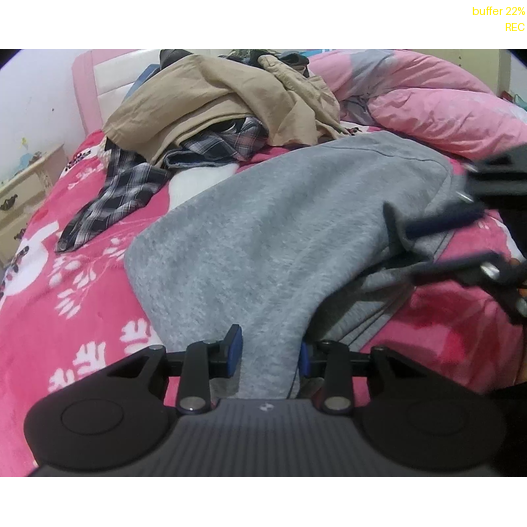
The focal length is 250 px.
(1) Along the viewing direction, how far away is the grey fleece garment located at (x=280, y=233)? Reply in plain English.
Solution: Measured from the camera, the grey fleece garment located at (x=280, y=233) is 21.4 centimetres away.
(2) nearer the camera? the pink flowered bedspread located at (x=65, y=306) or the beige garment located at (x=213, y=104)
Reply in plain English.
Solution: Of the beige garment located at (x=213, y=104) and the pink flowered bedspread located at (x=65, y=306), the one nearer the lens is the pink flowered bedspread.
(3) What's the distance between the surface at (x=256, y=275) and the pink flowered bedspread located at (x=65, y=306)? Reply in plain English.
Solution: The segment joining the surface at (x=256, y=275) and the pink flowered bedspread located at (x=65, y=306) has a length of 21.6 centimetres.
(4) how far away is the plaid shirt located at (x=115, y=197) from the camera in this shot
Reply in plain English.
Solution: The plaid shirt located at (x=115, y=197) lies at roughly 33.9 centimetres from the camera.
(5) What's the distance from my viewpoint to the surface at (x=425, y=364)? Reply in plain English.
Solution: The distance between the lens and the surface at (x=425, y=364) is 15.9 centimetres.
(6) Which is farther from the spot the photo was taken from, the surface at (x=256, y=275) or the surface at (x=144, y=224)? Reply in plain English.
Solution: For the surface at (x=256, y=275) versus the surface at (x=144, y=224), the deeper object is the surface at (x=144, y=224).
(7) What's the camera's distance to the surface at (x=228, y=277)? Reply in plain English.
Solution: The surface at (x=228, y=277) appears at a camera distance of 18.5 centimetres.
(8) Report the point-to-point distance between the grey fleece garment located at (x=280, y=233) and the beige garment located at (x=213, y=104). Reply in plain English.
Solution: The Euclidean distance from the grey fleece garment located at (x=280, y=233) to the beige garment located at (x=213, y=104) measures 30.6 centimetres.
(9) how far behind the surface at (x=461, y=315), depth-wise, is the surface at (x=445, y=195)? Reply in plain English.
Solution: Along the optical axis, the surface at (x=445, y=195) is offset behind the surface at (x=461, y=315) by 8.0 centimetres.
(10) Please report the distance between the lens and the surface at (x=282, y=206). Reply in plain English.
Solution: Relative to the camera, the surface at (x=282, y=206) sits at a depth of 22.8 centimetres.
